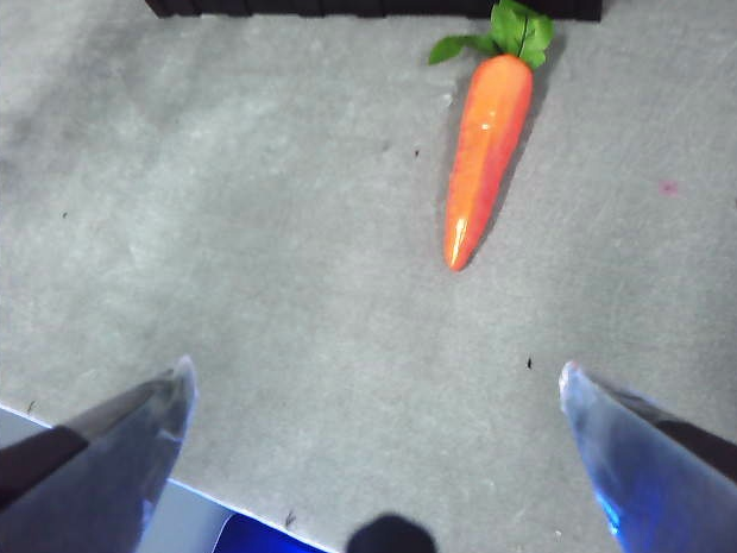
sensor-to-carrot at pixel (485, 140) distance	0.324 metres
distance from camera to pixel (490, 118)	0.325 metres
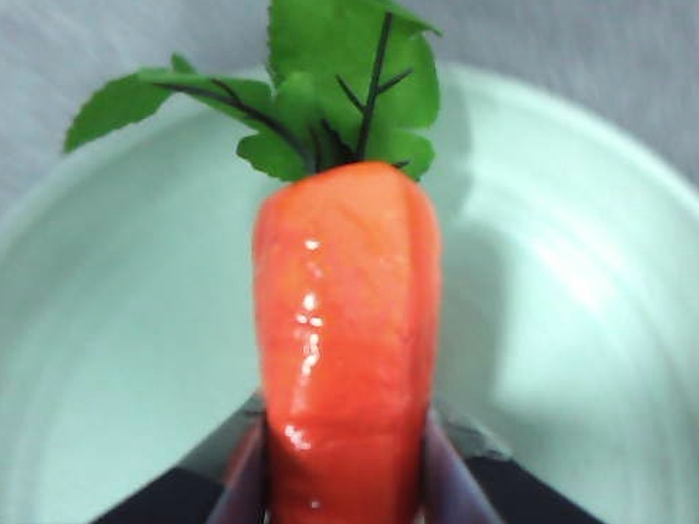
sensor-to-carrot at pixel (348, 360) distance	0.114 metres
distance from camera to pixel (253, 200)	0.187 metres
